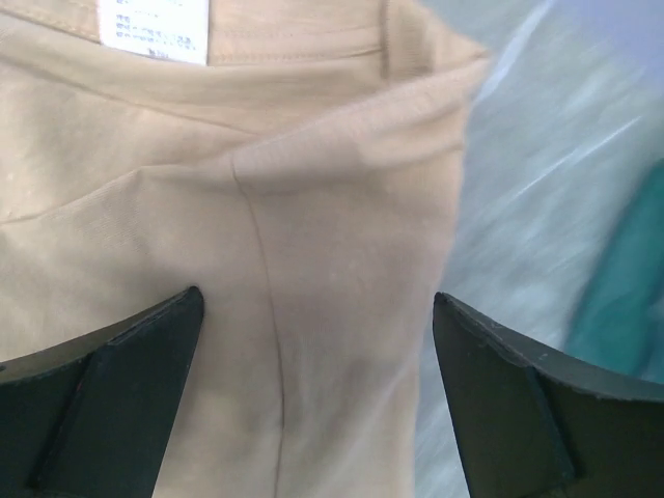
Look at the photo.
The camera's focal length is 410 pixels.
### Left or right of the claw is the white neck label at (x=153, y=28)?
left

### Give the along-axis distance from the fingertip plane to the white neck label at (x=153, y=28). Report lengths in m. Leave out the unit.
0.058

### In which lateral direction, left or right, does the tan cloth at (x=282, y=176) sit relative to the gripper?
left

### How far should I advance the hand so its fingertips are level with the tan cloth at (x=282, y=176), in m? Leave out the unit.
0.040

